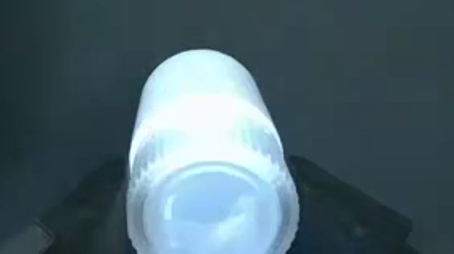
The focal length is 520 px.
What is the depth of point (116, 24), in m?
0.20
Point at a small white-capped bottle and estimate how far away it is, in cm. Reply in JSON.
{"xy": [213, 195], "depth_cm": 8.8}
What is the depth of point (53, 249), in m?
0.07
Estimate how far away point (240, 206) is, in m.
0.09
